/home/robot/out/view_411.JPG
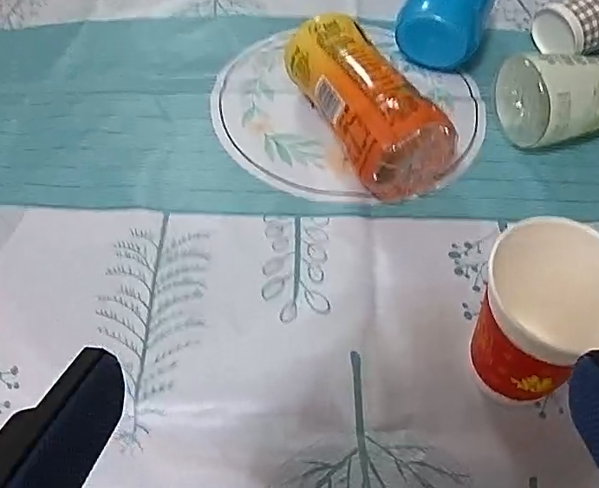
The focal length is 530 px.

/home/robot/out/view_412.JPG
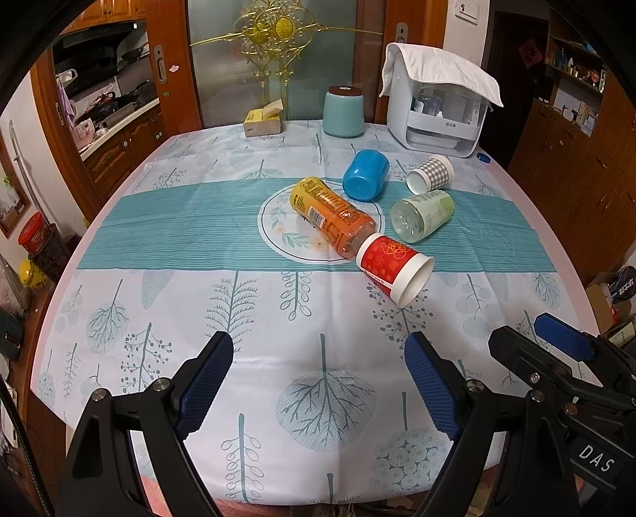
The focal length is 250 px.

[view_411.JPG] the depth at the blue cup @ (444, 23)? 14.4 inches
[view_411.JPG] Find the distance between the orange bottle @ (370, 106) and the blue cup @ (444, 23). 5.1 inches
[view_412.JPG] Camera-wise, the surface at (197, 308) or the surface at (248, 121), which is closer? the surface at (197, 308)
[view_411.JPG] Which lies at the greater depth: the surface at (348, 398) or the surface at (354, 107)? the surface at (354, 107)
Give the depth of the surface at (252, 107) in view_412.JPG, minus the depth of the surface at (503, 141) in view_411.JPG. 12.2 inches
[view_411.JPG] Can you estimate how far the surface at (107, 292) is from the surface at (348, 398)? 5.7 inches
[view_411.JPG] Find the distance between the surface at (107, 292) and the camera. 11.4 inches
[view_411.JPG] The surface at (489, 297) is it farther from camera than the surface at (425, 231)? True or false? false
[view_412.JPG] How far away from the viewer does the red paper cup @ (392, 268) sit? 10.2 inches
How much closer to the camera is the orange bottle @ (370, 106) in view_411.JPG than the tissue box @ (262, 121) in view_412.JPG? 10.5 inches
